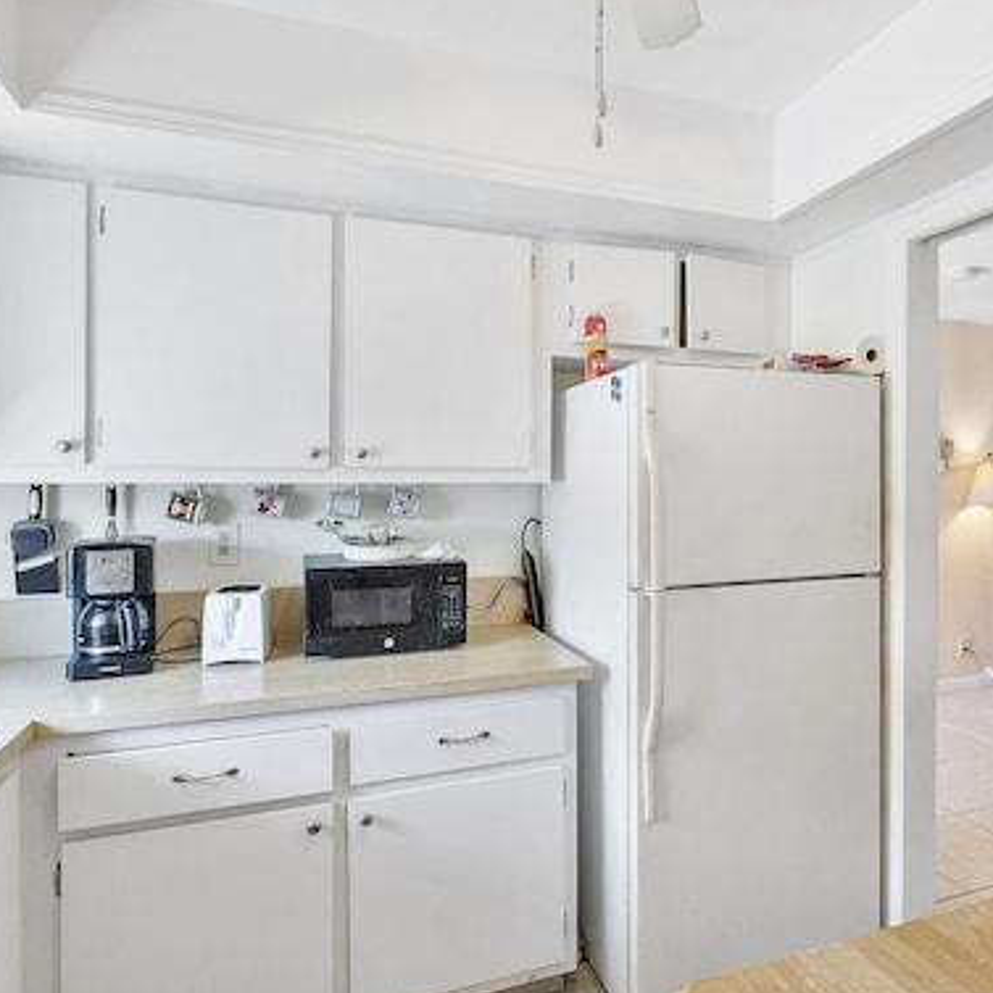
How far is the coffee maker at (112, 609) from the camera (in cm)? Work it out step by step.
Endpoints: (110, 539), (109, 677)
Physical size ≈ 34.0 cm
Apparent size = √((110 - 109)² + (677 - 539)²) = 138 px
Focal length ≈ 760 px
Distance = focal length · physical size / apparent size = 760 · 34.0 / 138 = 187.2 cm
